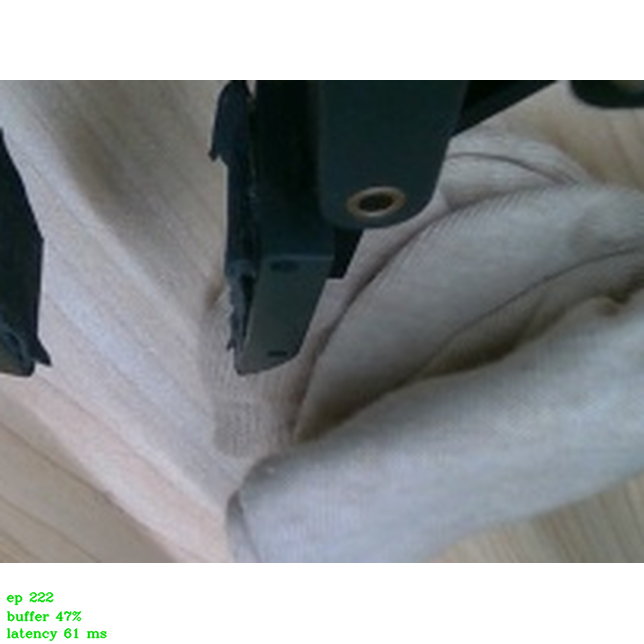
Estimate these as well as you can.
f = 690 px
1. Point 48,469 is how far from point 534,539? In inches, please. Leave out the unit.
4.4
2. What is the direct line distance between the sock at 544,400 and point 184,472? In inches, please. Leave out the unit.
3.0
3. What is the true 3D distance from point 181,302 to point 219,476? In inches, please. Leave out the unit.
1.6
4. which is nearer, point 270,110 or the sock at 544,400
point 270,110
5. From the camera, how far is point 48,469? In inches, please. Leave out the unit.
5.6
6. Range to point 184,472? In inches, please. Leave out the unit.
5.8
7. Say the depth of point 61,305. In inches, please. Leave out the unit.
5.0
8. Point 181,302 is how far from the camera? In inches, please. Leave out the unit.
5.1
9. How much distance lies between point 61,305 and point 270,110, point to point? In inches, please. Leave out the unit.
2.8
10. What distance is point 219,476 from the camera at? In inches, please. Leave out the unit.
5.8
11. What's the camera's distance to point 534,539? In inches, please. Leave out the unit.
6.5
